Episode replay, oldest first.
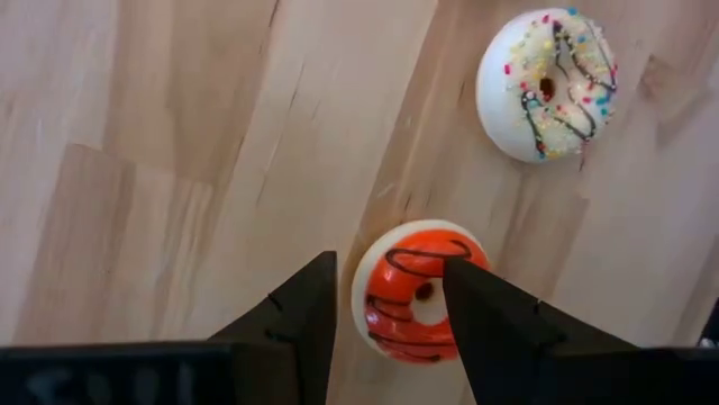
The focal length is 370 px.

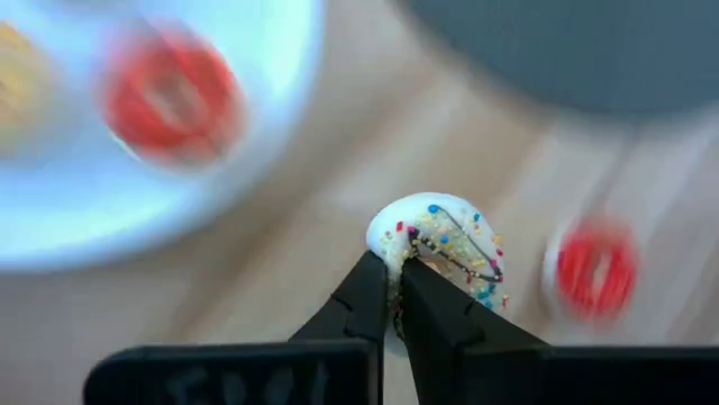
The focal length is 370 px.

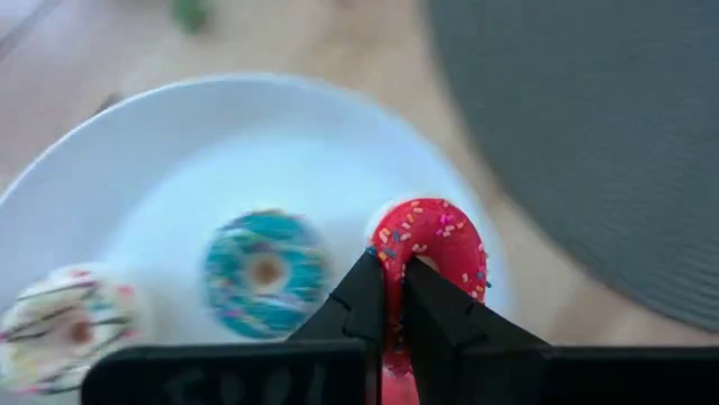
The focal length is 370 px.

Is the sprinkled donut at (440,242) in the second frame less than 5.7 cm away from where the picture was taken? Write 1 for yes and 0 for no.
0
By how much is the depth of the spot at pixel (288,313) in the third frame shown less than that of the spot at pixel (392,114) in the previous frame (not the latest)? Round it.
3 cm
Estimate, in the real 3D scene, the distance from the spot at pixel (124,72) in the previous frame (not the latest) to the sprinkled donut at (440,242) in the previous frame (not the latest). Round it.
12 cm
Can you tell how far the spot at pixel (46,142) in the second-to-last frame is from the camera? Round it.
12 cm
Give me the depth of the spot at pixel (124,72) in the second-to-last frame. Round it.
12 cm
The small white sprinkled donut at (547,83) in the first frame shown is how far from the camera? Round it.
12 cm
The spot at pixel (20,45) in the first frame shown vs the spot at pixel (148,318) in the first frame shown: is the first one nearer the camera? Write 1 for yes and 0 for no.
1
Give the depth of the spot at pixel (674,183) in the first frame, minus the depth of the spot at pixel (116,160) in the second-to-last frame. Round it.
8 cm
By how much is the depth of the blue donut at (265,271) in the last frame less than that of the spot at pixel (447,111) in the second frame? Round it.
4 cm
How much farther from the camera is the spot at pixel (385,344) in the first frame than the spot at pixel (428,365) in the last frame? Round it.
5 cm
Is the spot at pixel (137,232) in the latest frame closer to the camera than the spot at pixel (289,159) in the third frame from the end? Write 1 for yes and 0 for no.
0
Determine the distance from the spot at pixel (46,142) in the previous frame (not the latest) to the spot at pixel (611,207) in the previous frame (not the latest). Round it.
28 cm
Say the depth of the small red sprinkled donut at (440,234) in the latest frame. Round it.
10 cm
